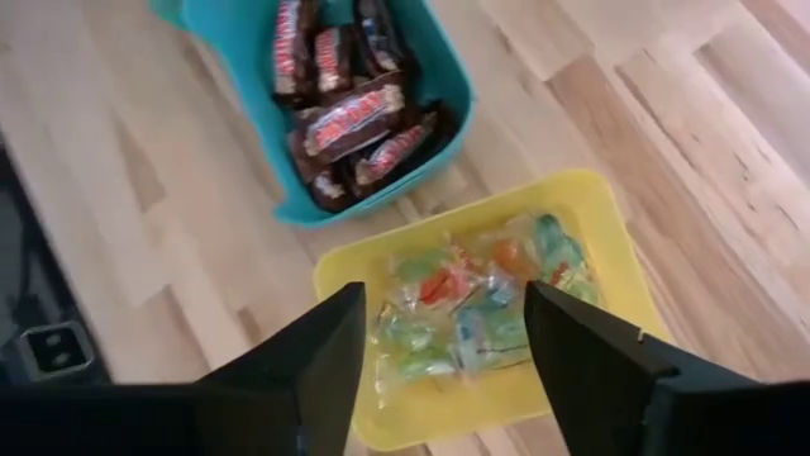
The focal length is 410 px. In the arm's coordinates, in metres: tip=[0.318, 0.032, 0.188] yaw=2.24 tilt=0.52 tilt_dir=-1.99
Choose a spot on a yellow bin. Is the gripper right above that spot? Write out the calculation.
Yellow bin: at (443, 407)
Spot straight below the gripper: (495, 279)
Error right in the image ≈ -0.036 m
Error up in the image ≈ -0.085 m
Image right, in the arm's axes = (cos(yaw), sin(yaw)) = (cos(2.24), sin(2.24)) = (-0.620, 0.784)
Image up, in the arm's axes = (-sin(yaw), cos(yaw)) = (-0.784, -0.620)
Move = error right × image right + error up × image up = -0.036 × (-0.620, 0.784) + (-0.085) × (-0.784, -0.620) = (0.089, 0.024) m
New position = tip + move = (0.318, 0.032) + (0.089, 0.024) = (0.407, 0.056) m
Length of the move = √(0.089² + 0.024²) = 0.092 m
Lined up (within 0.02 m)? 0.092 ≥ 0.02, so no
